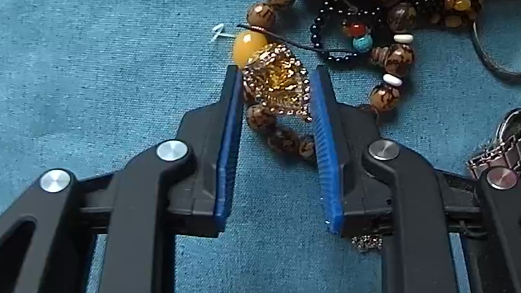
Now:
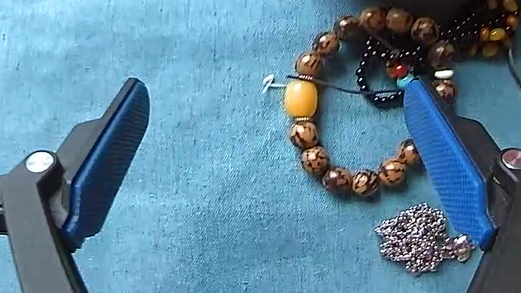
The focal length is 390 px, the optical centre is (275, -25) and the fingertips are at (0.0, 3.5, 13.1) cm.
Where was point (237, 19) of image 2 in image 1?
out of view
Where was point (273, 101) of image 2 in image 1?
[221, 52]
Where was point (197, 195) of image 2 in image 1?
[135, 147]
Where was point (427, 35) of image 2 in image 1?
out of view
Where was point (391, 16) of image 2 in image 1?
out of view
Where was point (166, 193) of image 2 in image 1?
[104, 142]
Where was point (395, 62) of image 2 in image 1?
[353, 20]
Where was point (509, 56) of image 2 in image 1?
[473, 30]
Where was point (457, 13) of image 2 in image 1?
out of view
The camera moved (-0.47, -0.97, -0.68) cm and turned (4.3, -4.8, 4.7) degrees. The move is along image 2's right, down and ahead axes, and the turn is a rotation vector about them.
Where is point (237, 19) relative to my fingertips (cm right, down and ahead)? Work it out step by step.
Same point in image 1: out of view, so can't triangulate
Depth by eye ≈ 16.7 cm
Right of the camera = (x − centre x) × depth / focal length = (237 − 275) × 16.7 / 390 = -1.6 cm
Down from the camera = (y − centre y) × depth / focal length = (19 − (-25)) × 16.7 / 390 = 1.9 cm
Offset = (right, down, depth) − fingertips = (-1.6, 1.9, 16.7) − (0.0, 3.5, 13.1) = (-1.6, -1.6, 3.6) cm
Would closing now pinch that exact spot? no
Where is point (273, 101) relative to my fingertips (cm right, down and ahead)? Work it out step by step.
Same point in image 1: (221, 52)
Lens distortion: too large to triangulate
Depth by eye ≈ 15.3 cm
Right of the camera ≈ -0.1 cm
Down from the camera ≈ 5.1 cm
Offset = (right, down, depth) − fingertips = (-0.1, 5.1, 15.3) − (0.0, 3.5, 13.1) = (-0.1, 1.6, 2.2) cm
Would closing now pinch that exact spot? no
